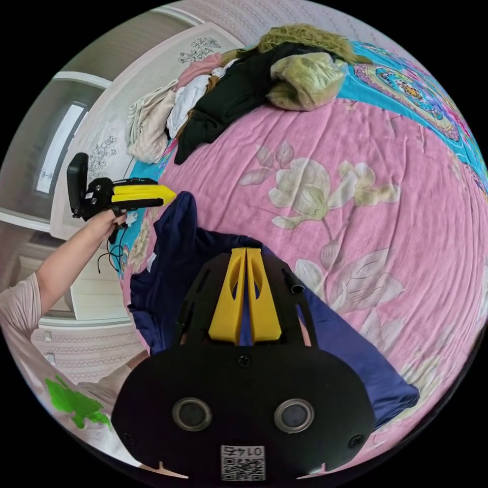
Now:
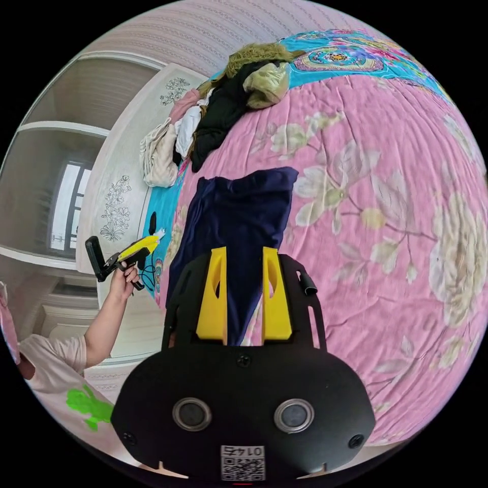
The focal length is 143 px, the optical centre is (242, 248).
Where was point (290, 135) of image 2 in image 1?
[305, 185]
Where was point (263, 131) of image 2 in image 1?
[271, 152]
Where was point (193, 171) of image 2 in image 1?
[176, 162]
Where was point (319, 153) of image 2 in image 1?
[331, 246]
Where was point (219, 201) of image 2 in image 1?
[185, 235]
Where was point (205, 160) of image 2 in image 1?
[191, 154]
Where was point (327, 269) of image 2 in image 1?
hidden
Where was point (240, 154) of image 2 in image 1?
[229, 175]
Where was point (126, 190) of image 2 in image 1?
[110, 154]
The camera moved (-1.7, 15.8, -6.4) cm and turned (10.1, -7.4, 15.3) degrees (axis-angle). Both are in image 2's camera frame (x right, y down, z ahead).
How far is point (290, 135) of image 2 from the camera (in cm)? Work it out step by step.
In image 1: (305, 185)
Lens distortion: too large to triangulate
Depth by eye ≈ 23.1 cm
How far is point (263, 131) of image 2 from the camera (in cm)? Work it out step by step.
In image 1: (271, 152)
Lens distortion: too large to triangulate
Depth by eye ≈ 27.9 cm
